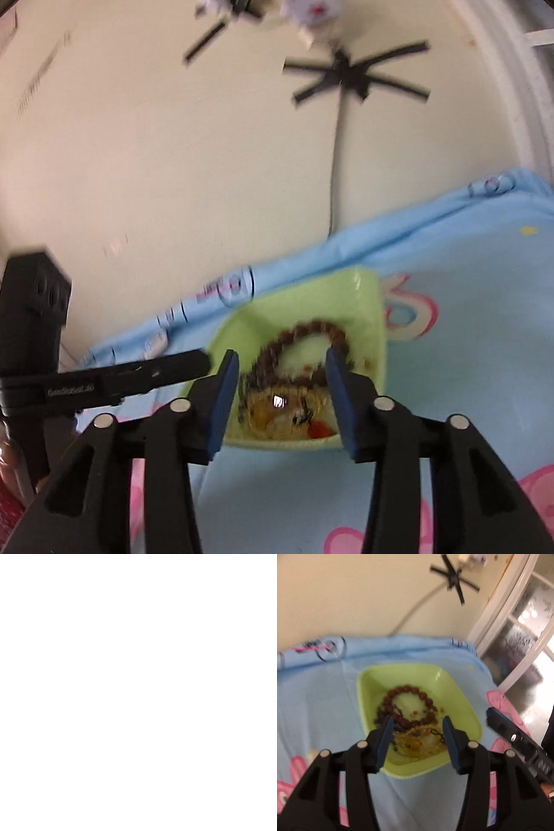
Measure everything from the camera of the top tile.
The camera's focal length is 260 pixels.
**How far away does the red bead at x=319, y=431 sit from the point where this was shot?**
The camera is 6.4 in from the red bead at x=319, y=431.

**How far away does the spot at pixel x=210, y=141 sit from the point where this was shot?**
The camera is 13.4 in from the spot at pixel x=210, y=141.

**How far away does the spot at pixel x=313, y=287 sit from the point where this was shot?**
The camera is 10.4 in from the spot at pixel x=313, y=287.

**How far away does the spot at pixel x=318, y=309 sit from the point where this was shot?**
The camera is 10.5 in from the spot at pixel x=318, y=309.

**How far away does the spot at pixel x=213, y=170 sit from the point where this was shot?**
The camera is 14.2 in from the spot at pixel x=213, y=170.

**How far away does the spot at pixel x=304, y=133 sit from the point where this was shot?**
The camera is 12.6 in from the spot at pixel x=304, y=133.

